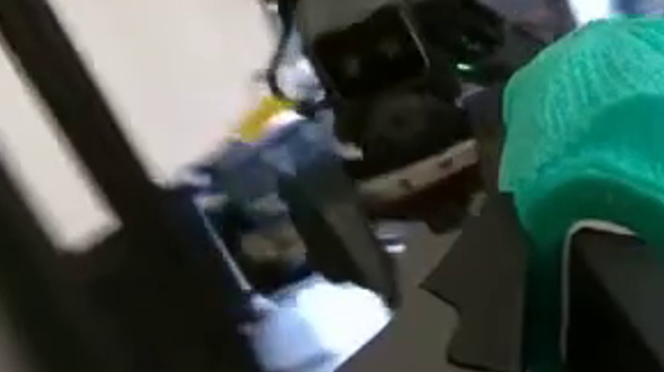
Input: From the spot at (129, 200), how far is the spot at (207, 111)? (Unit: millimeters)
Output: ~2502 mm.
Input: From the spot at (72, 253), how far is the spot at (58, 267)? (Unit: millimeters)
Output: ~61 mm.
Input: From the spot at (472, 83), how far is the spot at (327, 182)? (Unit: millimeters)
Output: ~70 mm.
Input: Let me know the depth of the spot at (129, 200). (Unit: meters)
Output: ~0.620 m.
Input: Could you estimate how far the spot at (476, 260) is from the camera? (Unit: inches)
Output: ~3.2 in.
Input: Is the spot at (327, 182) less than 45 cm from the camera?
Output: Yes.
